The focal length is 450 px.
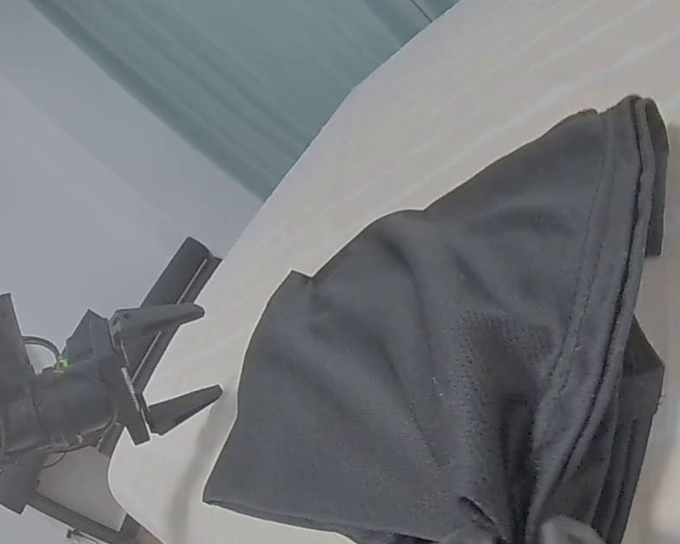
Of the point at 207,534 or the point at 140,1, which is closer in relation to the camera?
the point at 207,534

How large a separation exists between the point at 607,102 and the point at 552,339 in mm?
168

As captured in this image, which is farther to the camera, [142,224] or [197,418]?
[142,224]

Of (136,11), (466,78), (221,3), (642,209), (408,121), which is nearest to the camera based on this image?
(642,209)

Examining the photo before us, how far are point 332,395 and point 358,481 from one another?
0.049 meters

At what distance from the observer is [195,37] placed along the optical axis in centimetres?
212.7

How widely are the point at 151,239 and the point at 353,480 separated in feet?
9.463

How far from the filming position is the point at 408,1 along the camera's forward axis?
1578mm

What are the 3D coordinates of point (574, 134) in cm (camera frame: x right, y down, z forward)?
(9.0, -5.7, 15.9)

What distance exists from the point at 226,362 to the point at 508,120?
396mm

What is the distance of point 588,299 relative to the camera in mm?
107

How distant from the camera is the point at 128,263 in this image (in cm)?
273.9

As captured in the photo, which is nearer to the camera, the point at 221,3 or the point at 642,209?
the point at 642,209

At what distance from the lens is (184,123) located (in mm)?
2616

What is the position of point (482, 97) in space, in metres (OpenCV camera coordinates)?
(0.119, -0.158, 0.377)

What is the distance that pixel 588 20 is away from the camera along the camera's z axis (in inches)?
12.05

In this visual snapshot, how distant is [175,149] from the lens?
2.679m

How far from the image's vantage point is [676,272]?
0.111m

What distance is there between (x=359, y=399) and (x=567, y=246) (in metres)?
0.097

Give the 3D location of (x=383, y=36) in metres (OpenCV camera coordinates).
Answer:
(0.127, -0.942, 1.732)

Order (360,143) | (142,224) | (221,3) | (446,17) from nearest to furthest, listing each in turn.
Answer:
(360,143)
(446,17)
(221,3)
(142,224)

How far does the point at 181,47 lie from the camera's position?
7.263 feet

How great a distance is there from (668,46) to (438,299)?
19.9 centimetres
